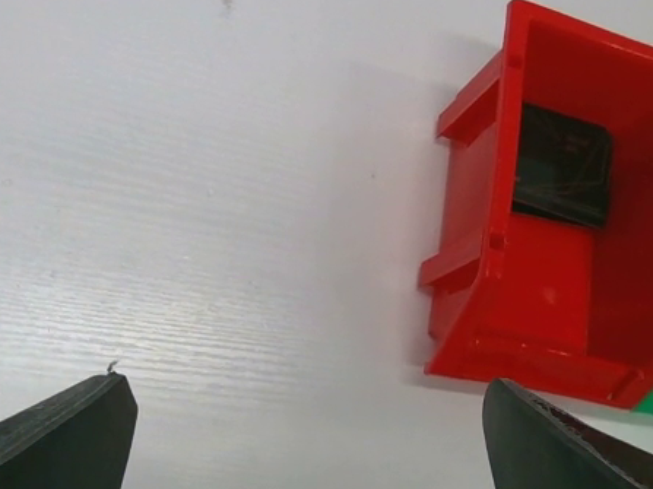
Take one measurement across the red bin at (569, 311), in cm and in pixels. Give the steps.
Actual span ≈ 18.2 cm
Opposite edges: (552, 392), (596, 28)
Apparent span = √((596 − 552)² + (392 − 28)²) = 367 px
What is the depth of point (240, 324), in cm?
31.8
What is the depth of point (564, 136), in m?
0.36
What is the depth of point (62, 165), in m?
0.31
